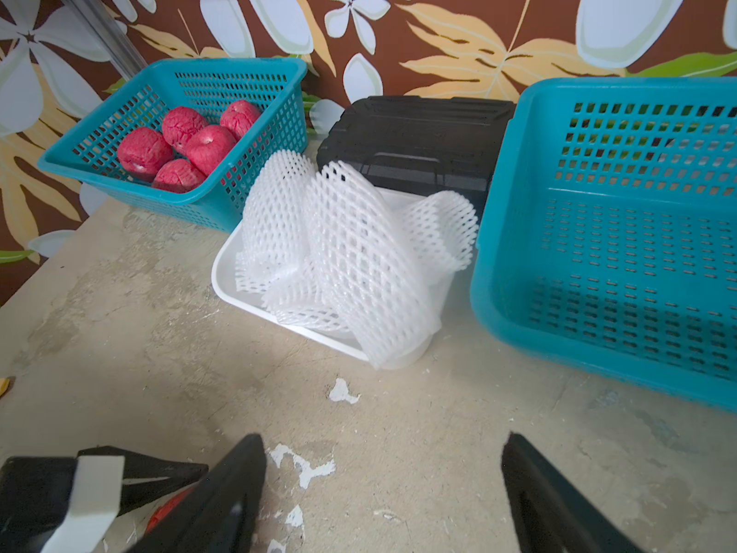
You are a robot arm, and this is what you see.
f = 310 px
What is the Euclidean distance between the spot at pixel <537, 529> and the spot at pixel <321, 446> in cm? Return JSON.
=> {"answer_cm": 23.7}
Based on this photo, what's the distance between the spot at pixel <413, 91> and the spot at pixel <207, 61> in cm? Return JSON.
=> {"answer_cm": 34.1}
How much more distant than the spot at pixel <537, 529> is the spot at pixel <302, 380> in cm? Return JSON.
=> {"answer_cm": 24.1}
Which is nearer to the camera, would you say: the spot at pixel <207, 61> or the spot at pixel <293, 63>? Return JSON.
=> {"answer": "spot at pixel <293, 63>"}
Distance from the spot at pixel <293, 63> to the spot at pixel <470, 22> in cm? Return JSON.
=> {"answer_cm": 24.1}
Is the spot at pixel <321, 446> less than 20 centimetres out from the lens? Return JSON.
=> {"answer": false}
